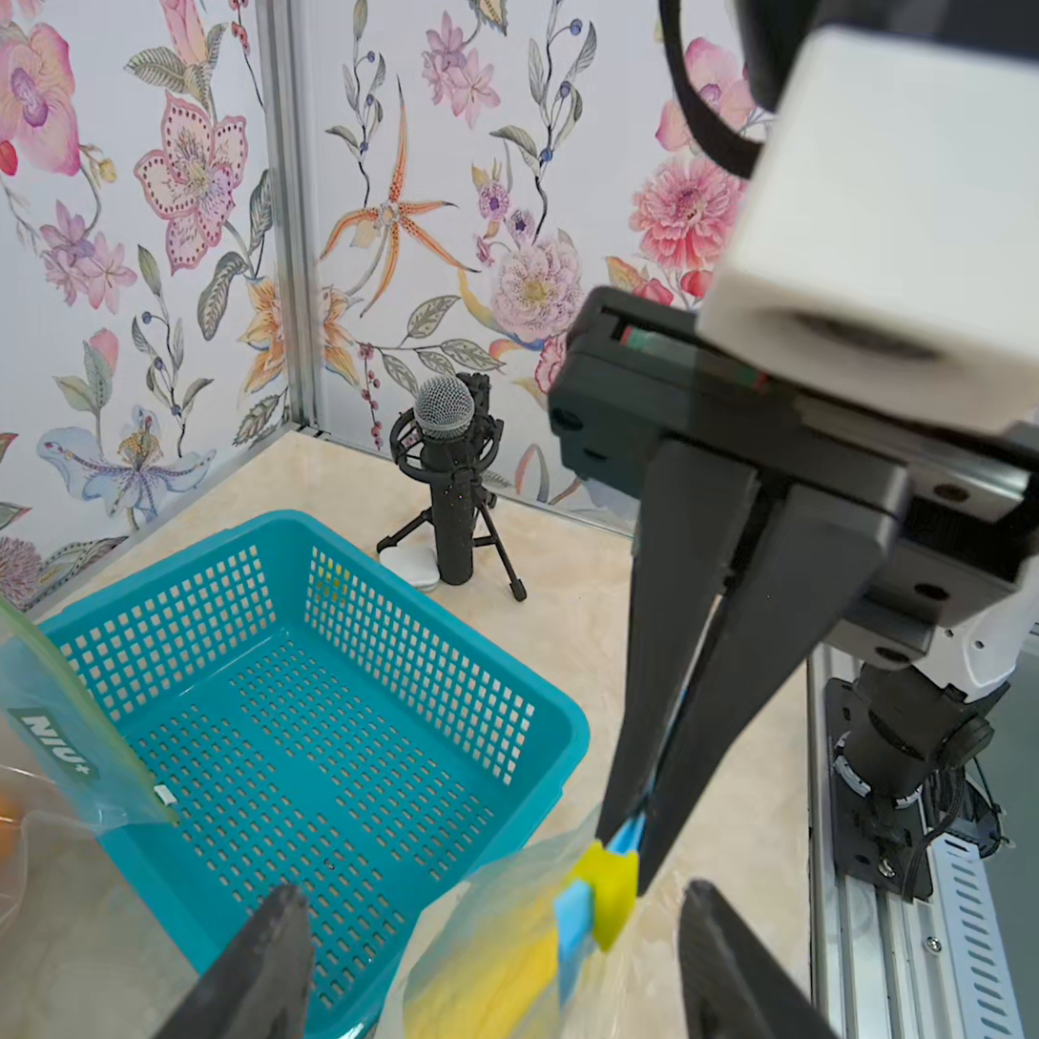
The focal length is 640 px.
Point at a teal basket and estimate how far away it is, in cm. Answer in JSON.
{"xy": [322, 713], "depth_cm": 54.6}
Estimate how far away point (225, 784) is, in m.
0.49
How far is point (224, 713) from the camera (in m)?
0.54
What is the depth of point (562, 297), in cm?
76.5
